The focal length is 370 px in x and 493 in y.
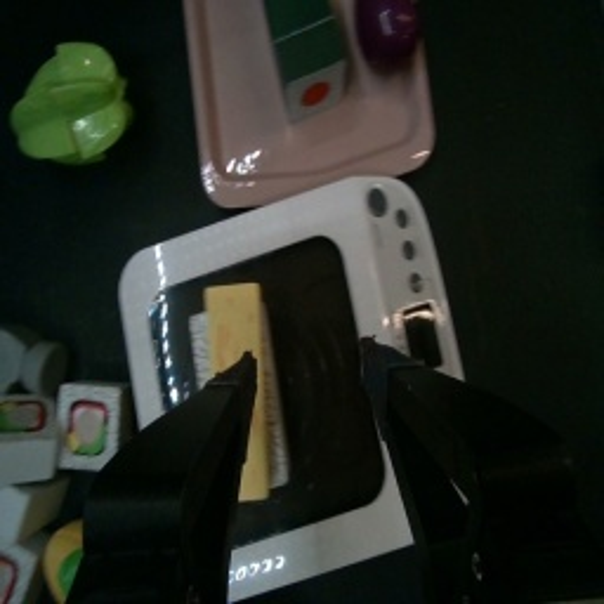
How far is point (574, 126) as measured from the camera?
239mm

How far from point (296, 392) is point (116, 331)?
11.9cm

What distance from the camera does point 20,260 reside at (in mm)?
240

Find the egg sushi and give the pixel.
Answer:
(234, 326)

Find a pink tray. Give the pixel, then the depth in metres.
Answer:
(248, 107), 0.250 metres

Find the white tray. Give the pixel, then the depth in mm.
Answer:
(194, 258), 212 mm

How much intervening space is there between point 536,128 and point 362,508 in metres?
0.212

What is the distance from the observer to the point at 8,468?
19.6cm

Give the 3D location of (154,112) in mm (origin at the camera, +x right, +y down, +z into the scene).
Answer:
(-101, -99, 251)

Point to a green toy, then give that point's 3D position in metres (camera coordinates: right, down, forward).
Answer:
[71, 107], at (-0.137, -0.088, 0.218)

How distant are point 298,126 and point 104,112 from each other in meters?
0.121

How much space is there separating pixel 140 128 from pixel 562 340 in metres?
0.293

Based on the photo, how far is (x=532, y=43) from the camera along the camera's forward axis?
24.6 cm

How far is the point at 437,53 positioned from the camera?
249 millimetres

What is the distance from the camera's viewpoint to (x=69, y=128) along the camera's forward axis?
220 mm

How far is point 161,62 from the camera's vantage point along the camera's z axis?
255 millimetres

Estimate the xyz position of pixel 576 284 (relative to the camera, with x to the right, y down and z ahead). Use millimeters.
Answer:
(173, -10, 231)

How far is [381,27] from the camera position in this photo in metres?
0.233
